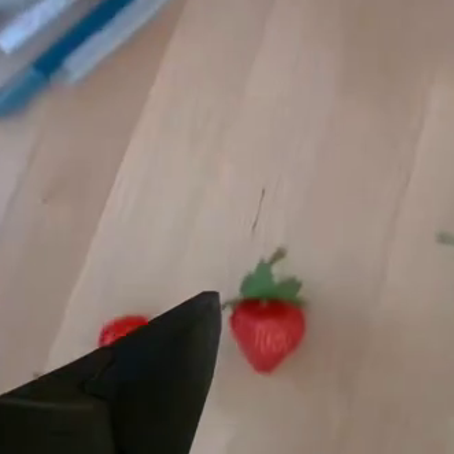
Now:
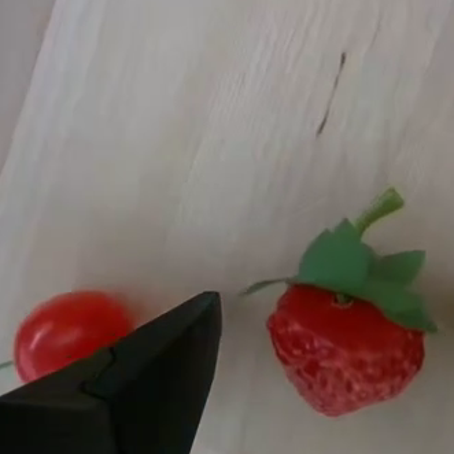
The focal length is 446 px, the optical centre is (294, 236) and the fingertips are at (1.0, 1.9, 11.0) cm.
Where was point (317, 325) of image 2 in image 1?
[253, 317]
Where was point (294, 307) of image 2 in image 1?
[241, 310]
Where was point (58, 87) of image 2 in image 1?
[117, 214]
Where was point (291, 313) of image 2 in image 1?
[240, 313]
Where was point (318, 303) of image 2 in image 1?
[253, 306]
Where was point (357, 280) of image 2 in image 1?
[270, 290]
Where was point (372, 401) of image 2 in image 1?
[283, 356]
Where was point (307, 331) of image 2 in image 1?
[248, 321]
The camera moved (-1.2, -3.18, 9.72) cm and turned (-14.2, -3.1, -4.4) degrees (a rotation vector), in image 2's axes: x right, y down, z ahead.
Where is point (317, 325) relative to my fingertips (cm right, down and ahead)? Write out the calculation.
Same point in image 1: (253, 317)
Lens distortion: small
With the camera's turn undone = (253, 317) rotated by (14.2, 3.1, 4.4) degrees = (276, 203)
Disparity in y = 203 − 325 = -122 px
Pixels from centre = 203 − 236 = -33 px
Depth = (focal length × move down − pixels from centre × move ahead) / disparity = (446 × (-3.18) − (-33) × 9.72) / (-122) = (-1418.28 − (-320.76)) / (-122) = -1097.52 / (-122) = 9.0 cm
Right of the camera = (x − centre x) × depth / focal length = (317 − 294) × 9.0 / 446 = 0.5 cm
Down from the camera = (y − centre y) × depth / focal length = (325 − 236) × 9.0 / 446 = 1.8 cm
Offset = (right, down, depth) − fingertips = (0.5, 1.8, 9.0) − (1.0, 1.9, 11.0) = (-0.5, -0.1, -2.0) cm
Between the fingers? yes
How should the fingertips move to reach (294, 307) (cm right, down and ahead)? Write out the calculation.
Same point in image 1: (241, 310)
Lens distortion: small
With the camera's turn undone = (241, 310) rotated by (14.2, 3.1, 4.4) degrees = (265, 195)
Disparity in y = 195 − 307 = -112 px
Pixels from centre = 195 − 236 = -41 px
Depth = (focal length × move down − pixels from centre × move ahead) / disparity = (446 × (-3.18) − (-41) × 9.72) / (-112) = (-1418.28 − (-398.52)) / (-112) = -1019.76 / (-112) = 9.1 cm
Right of the camera = (x − centre x) × depth / focal length = (294 − 294) × 9.1 / 446 = 0.0 cm
Down from the camera = (y − centre y) × depth / focal length = (307 − 236) × 9.1 / 446 = 1.4 cm
Offset = (right, down, depth) − fingertips = (0.0, 1.4, 9.1) − (1.0, 1.9, 11.0) = (-1.0, -0.5, -1.9) cm
Between the fingers? maybe
